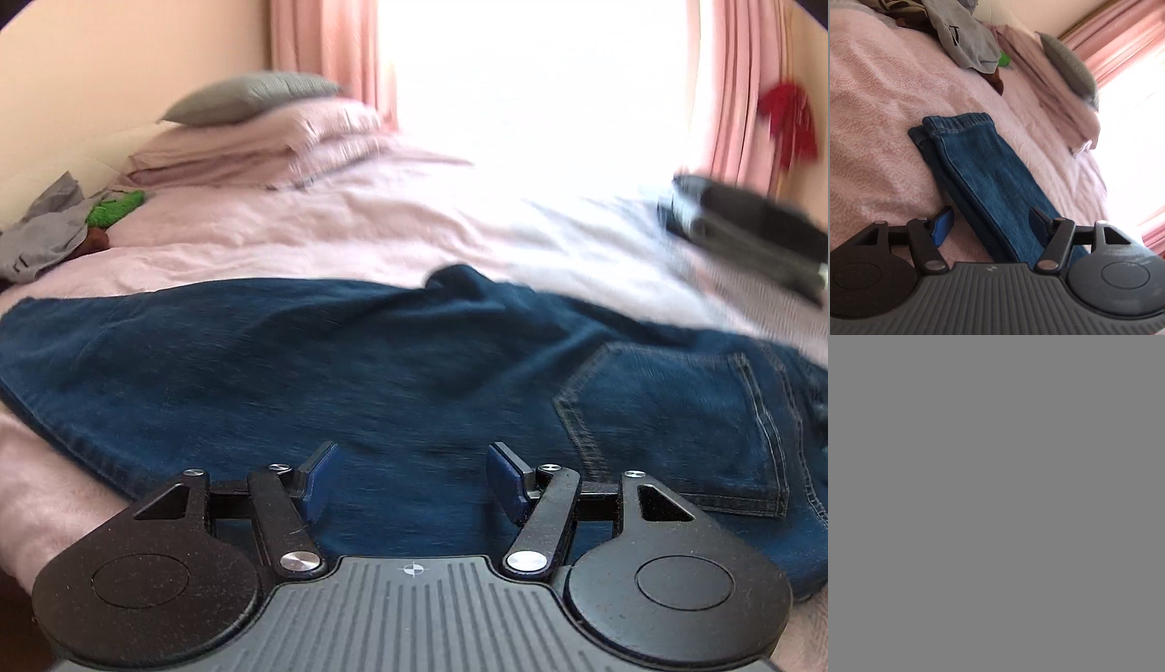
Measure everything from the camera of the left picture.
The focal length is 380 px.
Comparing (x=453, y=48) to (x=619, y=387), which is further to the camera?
(x=453, y=48)

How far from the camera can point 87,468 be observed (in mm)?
174

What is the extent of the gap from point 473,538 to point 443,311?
0.519 ft

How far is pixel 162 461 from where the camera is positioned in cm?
18.1

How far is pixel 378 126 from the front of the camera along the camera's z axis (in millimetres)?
992

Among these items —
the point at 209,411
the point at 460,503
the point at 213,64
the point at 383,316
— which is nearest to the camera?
the point at 460,503

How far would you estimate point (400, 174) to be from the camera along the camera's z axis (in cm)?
79.3

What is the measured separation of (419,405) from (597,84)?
5.835 ft

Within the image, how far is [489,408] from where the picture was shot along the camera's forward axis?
8.34 inches

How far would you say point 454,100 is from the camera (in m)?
1.476

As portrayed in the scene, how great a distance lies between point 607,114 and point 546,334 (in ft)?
5.543

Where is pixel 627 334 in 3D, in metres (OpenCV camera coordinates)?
(0.163, -0.016, 0.252)

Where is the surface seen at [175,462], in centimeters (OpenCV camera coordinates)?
(-12.9, 6.0, 18.0)

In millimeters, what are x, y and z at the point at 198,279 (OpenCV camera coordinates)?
(-241, -88, 393)

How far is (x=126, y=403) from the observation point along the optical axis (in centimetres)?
21.7

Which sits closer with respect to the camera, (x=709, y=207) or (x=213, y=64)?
(x=709, y=207)

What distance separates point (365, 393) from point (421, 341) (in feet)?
0.173

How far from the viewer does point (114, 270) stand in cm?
42.5

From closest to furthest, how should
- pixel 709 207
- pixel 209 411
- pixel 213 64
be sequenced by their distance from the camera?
pixel 209 411
pixel 709 207
pixel 213 64

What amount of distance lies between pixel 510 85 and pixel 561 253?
4.784ft

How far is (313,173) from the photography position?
0.788 metres

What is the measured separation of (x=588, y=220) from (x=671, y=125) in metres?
1.412

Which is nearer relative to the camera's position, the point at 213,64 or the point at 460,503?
the point at 460,503
